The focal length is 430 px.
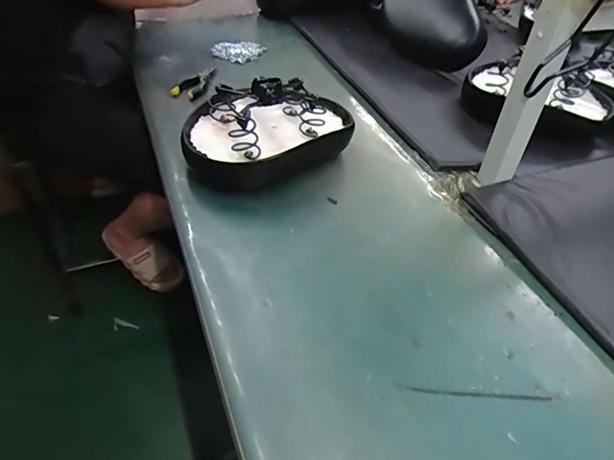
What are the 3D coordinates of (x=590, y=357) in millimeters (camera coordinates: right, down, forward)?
(336, 151, 489)

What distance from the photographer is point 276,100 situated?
0.66 m

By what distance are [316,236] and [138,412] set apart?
2.586 feet

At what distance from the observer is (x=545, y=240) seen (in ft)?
1.96

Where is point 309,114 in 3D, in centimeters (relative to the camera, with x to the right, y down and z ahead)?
(0.5, -19.4, 72.7)

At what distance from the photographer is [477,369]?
0.47 metres

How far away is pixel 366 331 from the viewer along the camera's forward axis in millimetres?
510

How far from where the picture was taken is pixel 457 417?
43.6 cm

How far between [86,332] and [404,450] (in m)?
1.14

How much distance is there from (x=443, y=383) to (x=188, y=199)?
17.50 inches

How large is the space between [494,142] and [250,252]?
1.360 feet

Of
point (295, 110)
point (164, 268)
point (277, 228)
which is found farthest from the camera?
point (164, 268)

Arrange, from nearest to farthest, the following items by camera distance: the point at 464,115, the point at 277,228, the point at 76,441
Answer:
the point at 277,228 < the point at 464,115 < the point at 76,441

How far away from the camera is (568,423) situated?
1.419 feet

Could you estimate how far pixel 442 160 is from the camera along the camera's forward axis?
0.77 m

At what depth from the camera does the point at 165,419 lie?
3.620 feet

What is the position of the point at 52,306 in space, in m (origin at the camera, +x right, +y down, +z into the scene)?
(-0.769, 0.234, 1.388)

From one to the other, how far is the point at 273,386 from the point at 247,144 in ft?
1.16

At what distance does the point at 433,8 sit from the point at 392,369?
0.84m

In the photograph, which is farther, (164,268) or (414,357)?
(164,268)

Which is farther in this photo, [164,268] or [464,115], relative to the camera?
[164,268]

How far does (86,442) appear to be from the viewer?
105.8cm
